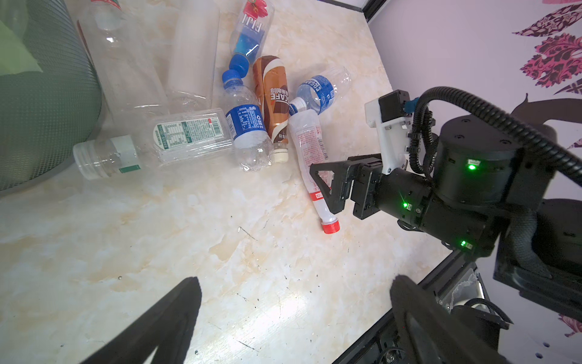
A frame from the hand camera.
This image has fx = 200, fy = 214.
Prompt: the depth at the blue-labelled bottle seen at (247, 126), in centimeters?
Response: Seen from the camera, the blue-labelled bottle seen at (247, 126) lies at a depth of 29.3 cm.

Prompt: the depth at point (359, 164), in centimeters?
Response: Seen from the camera, point (359, 164) lies at a depth of 25.0 cm.

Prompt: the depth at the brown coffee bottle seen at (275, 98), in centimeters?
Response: Seen from the camera, the brown coffee bottle seen at (275, 98) lies at a depth of 33.0 cm.

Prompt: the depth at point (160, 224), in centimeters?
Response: Seen from the camera, point (160, 224) lies at a depth of 26.6 cm.

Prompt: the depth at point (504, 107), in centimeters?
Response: Seen from the camera, point (504, 107) lies at a depth of 46.6 cm.

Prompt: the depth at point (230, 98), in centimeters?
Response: Seen from the camera, point (230, 98) lies at a depth of 31.1 cm.

